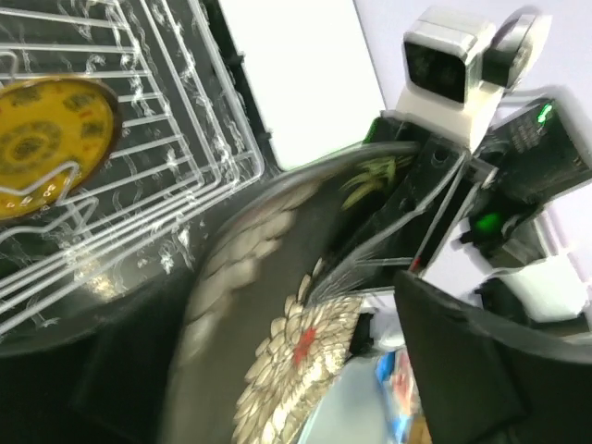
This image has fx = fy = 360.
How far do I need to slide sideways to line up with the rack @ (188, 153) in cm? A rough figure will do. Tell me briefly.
Approximately 16 cm left.
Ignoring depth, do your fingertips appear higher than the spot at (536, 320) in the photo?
Yes.
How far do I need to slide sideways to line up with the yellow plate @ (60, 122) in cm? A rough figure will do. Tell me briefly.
Approximately 19 cm left.
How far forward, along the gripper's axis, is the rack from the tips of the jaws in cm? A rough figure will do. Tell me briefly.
35 cm or so.
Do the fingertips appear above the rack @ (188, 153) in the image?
No.
